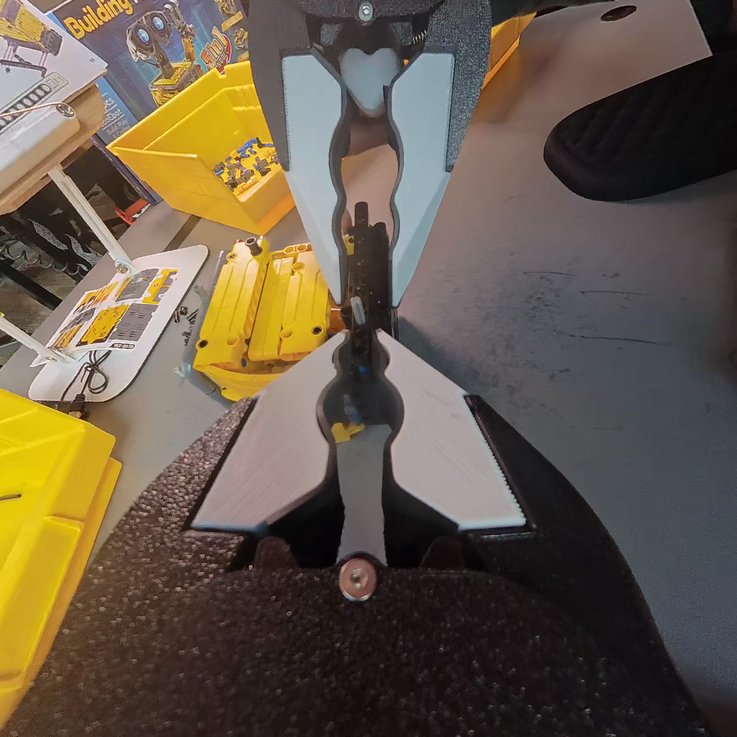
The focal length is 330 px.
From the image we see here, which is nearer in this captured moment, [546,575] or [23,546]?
[546,575]

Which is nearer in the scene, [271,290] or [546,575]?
[546,575]

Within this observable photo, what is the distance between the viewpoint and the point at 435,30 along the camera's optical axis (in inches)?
5.03

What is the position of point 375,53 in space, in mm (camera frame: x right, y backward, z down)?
(3, -146, -138)

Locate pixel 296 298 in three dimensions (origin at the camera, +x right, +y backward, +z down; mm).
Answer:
(-40, -183, -39)

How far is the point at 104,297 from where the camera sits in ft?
1.41

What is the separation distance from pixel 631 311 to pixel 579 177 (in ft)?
0.43

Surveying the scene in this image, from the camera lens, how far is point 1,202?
268 mm

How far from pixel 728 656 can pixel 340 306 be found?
0.21 m

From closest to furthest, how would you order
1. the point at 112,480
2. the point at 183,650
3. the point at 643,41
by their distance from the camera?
the point at 183,650
the point at 112,480
the point at 643,41

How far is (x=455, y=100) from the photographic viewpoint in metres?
0.14

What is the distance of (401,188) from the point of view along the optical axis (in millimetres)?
146

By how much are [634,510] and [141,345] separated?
424mm

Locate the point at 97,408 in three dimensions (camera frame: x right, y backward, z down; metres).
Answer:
(-0.266, -0.325, 0.038)

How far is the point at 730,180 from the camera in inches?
9.06

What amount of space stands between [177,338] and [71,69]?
26.5 cm

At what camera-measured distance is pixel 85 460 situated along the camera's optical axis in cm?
22.8

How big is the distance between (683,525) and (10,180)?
49.8cm

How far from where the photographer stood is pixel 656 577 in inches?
5.49

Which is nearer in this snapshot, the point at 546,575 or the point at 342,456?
the point at 546,575

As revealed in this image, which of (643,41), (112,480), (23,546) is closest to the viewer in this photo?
(23,546)

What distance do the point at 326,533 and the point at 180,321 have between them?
0.942ft

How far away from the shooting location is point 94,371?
13.43 inches
